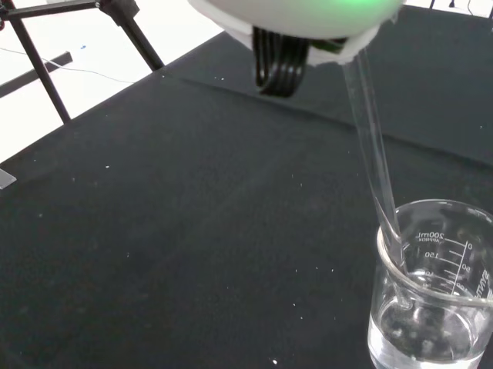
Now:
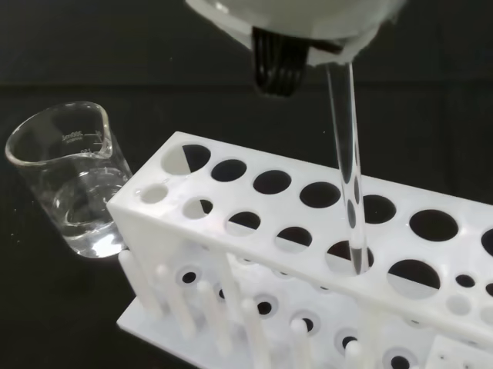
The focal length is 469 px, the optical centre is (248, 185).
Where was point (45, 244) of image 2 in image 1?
[334, 337]
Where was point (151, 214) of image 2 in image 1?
out of view
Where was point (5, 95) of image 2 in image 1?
[283, 117]
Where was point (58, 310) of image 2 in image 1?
out of view
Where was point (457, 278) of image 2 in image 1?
out of view
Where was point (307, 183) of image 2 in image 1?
out of view
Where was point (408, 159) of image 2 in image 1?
out of view
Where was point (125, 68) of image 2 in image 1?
[422, 124]
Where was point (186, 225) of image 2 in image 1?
out of view
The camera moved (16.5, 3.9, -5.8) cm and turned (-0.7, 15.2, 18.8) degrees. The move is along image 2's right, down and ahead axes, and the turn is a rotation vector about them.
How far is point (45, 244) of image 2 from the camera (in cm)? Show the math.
In image 1: (334, 337)
Lens distortion: small
With the camera's turn undone = (334, 337) rotated by (0.7, -15.2, -18.8) degrees = (253, 312)
Disparity in x = 253 − 45 = 208 px
Pixels from centre = 253 − 248 = 5 px
Depth = (focal length × move right − pixels from centre × move ahead) / disparity = (469 × 16.5 − 5 × (-5.8)) / 208 = (7738.5 − (-29)) / 208 = 7767.5 / 208 = 37.3 cm
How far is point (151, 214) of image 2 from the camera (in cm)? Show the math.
In image 1: out of view, so can't triangulate
Estimated depth ≈ 25.6 cm
